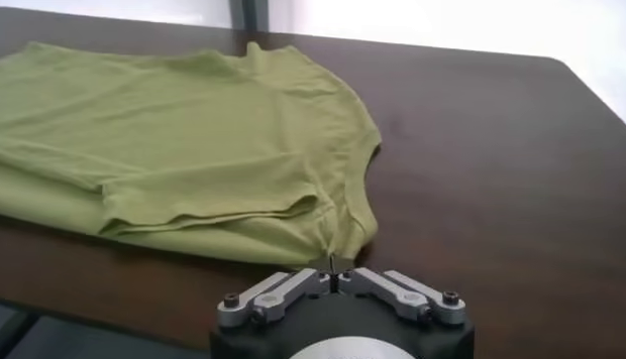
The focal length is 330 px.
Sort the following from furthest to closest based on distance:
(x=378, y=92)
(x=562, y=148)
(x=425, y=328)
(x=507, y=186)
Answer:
(x=378, y=92)
(x=562, y=148)
(x=507, y=186)
(x=425, y=328)

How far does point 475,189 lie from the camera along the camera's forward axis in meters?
0.323

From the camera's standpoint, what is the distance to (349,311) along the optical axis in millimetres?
150

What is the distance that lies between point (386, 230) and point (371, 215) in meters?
0.018

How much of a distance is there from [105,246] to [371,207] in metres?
0.223

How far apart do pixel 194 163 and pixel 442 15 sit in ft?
2.364

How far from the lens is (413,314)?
144mm

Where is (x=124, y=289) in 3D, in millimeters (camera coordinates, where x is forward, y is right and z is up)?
(234, -134, -79)

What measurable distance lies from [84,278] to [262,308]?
0.174 meters

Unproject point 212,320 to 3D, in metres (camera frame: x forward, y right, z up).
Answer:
(0.219, -0.067, -0.093)

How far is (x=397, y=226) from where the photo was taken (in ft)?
0.936

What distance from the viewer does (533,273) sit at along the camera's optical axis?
250 millimetres

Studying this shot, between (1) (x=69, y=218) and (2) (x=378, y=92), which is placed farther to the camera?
(2) (x=378, y=92)

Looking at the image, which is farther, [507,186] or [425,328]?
[507,186]

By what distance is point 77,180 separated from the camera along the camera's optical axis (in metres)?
0.300

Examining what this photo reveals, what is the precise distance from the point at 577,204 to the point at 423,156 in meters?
0.147

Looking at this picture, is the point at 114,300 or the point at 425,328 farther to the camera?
the point at 114,300

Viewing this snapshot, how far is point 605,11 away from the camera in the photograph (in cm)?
72.2

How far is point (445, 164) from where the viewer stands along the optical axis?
13.85 inches

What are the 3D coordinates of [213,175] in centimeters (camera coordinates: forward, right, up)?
(30.7, -9.2, 0.3)

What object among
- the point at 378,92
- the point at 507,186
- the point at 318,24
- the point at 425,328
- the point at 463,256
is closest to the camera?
the point at 425,328

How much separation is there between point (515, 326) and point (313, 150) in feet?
0.752

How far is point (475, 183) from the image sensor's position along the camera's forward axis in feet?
1.086
